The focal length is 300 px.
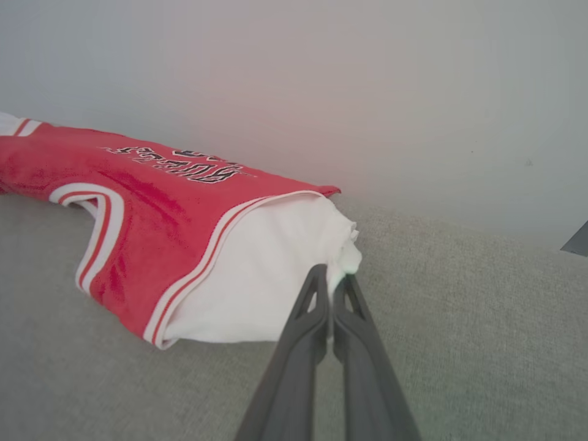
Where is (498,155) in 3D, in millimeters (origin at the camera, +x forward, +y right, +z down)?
(334, 240, -78)

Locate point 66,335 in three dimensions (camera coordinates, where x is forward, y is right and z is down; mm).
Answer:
(218, -158, 80)

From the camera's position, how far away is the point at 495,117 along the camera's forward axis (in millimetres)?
309

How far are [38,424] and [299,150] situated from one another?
0.400m

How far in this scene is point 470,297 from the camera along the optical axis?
0.623 feet

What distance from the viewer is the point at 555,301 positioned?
178mm

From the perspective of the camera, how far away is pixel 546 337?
162 mm

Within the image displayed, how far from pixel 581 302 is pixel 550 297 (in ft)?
0.065

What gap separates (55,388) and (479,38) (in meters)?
0.430

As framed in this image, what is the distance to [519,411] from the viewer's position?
5.43 inches

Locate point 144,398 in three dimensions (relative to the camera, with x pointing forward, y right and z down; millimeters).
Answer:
(178, -88, 105)

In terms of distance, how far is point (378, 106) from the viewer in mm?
363

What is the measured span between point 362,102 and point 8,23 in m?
0.617

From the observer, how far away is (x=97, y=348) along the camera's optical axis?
207 mm

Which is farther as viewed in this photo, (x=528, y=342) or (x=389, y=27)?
(x=389, y=27)

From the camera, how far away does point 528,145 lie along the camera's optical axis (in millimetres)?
312

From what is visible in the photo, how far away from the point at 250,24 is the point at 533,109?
12.68 inches

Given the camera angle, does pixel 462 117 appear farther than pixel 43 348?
Yes

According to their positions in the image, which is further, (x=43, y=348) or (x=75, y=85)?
(x=75, y=85)

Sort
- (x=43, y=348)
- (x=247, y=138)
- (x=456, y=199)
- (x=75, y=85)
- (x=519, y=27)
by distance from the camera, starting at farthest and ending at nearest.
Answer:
(x=75, y=85), (x=247, y=138), (x=456, y=199), (x=519, y=27), (x=43, y=348)

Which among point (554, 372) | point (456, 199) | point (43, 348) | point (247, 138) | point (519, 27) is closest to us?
point (554, 372)

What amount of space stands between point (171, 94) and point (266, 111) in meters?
0.166

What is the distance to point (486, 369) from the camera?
155 millimetres
